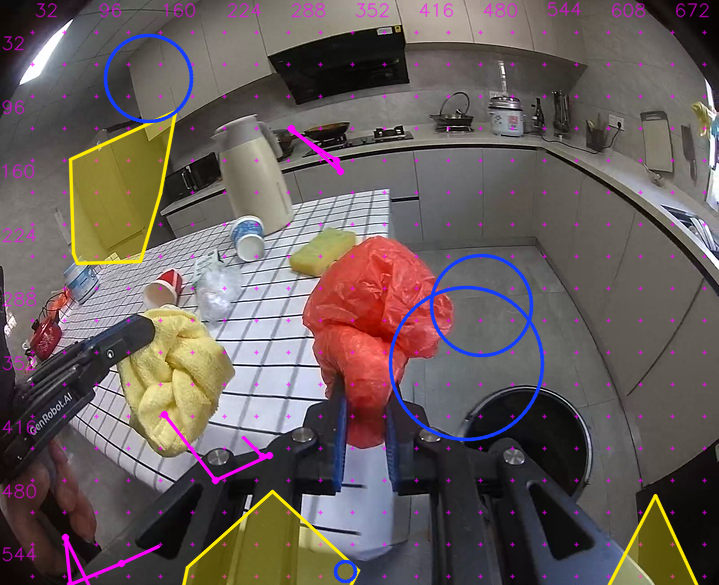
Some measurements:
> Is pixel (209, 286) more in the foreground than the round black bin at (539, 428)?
Yep.
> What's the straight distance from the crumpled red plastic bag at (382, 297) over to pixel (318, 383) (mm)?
Roughly 174 mm in a straight line.
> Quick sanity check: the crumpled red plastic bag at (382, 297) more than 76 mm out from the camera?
Yep.
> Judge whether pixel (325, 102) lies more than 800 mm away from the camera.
Yep.
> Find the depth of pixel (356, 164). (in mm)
The camera is 1538 mm from pixel (356, 164).
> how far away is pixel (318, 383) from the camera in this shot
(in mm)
Maybe 256 mm.
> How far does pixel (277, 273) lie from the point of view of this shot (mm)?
426 mm.
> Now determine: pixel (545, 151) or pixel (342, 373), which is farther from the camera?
The more distant is pixel (545, 151).
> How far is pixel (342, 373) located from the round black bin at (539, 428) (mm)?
Straight line: 516 mm.
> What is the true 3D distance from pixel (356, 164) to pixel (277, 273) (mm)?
About 1395 mm, straight-line.
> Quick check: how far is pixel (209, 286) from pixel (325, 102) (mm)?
~2044 mm
